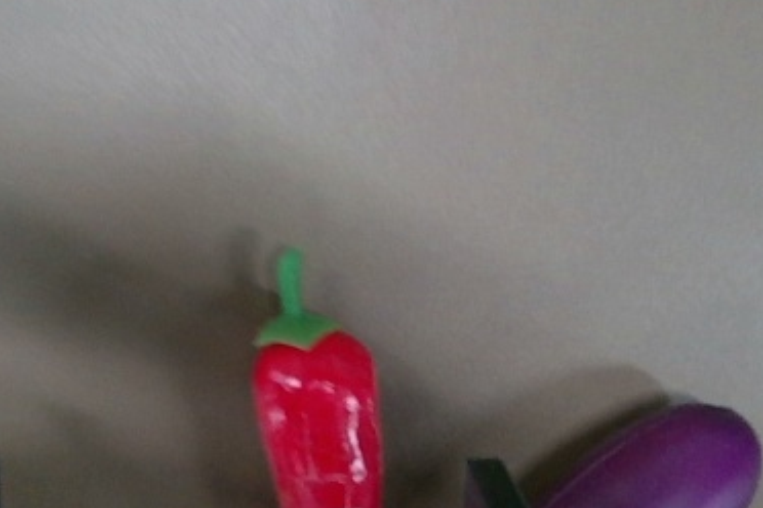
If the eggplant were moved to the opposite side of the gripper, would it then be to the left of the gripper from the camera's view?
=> yes
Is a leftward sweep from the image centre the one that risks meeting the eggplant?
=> no
